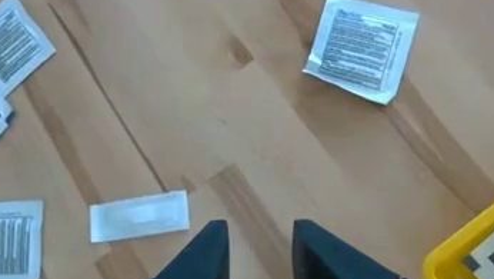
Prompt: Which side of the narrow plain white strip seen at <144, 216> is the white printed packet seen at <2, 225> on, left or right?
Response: left

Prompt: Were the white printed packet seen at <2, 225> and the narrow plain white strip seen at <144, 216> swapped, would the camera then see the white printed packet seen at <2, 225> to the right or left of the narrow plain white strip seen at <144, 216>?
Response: right

